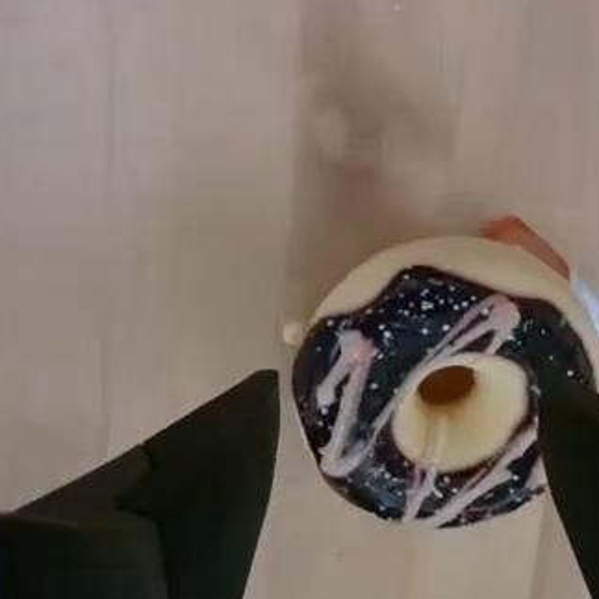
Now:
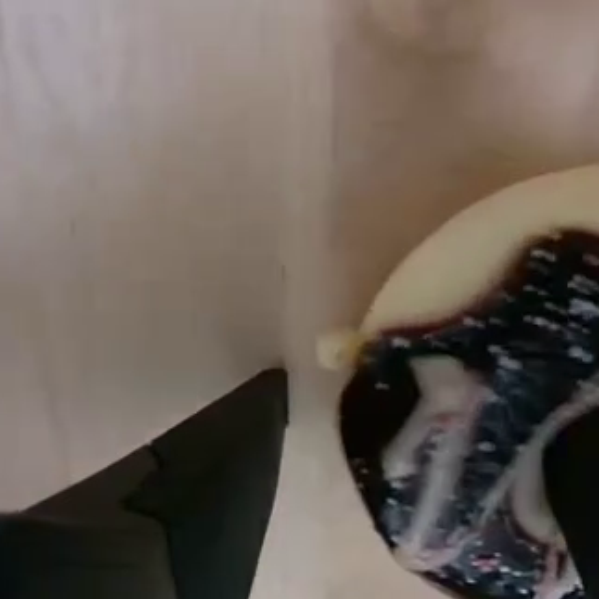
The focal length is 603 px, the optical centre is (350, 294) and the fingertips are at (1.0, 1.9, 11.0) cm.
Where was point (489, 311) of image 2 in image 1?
[380, 306]
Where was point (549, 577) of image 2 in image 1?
[415, 485]
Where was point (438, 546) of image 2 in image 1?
[347, 456]
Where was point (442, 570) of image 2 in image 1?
[349, 475]
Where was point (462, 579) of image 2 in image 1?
[362, 483]
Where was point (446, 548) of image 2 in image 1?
[352, 458]
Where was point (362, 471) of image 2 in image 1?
[304, 404]
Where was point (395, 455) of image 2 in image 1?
[324, 390]
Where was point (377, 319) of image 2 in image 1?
[321, 313]
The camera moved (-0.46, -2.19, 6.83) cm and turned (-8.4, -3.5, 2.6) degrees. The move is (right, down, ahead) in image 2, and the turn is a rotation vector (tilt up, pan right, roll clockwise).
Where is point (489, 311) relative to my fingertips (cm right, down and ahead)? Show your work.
In image 1: (380, 306)
Lens distortion: small
Corrected for the turn = (380, 306) rotated by (8.4, 3.5, -2.6) degrees = (416, 215)
Shift in y = 215 - 311 = -96 px
Pixels from centre = 215 - 294 = -79 px
Depth = (focal length × move down - pixels from centre × move ahead) / shift = (603 × (-2.19) - (-79) × 6.83) / (-96) = (-1320.57 - (-539.57)) / (-96) = -781 / (-96) = 8.1 cm
Right of the camera = (x - centre x) × depth / focal length = (489 - 350) × 8.1 / 603 = 1.9 cm
Down from the camera = (y - centre y) × depth / focal length = (311 - 294) × 8.1 / 603 = 0.2 cm
Offset = (right, down, depth) - fingertips = (1.9, 0.2, 8.1) - (1.0, 1.9, 11.0) = (0.9, -1.7, -2.9) cm
Between the fingers? no
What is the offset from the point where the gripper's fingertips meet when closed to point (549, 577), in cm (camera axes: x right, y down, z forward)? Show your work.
In image 1: (415, 485)
Lens distortion: small
Corrected for the turn = (415, 485) rotated by (8.4, 3.5, -2.6) degrees = (456, 389)
Shift in y = 389 - 577 = -188 px
Pixels from centre = 389 - 294 = 95 px
Depth = (focal length × move down - pixels from centre × move ahead) / shift = (603 × (-2.19) - 95 × 6.83) / (-188) = (-1320.57 - 648.85) / (-188) = -1969.42 / (-188) = 10.5 cm
Right of the camera = (x - centre x) × depth / focal length = (549 - 350) × 10.5 / 603 = 3.5 cm
Down from the camera = (y - centre y) × depth / focal length = (577 - 294) × 10.5 / 603 = 4.9 cm
Offset = (right, down, depth) - fingertips = (3.5, 4.9, 10.5) - (1.0, 1.9, 11.0) = (2.5, 3.0, -0.5) cm
Between the fingers? no
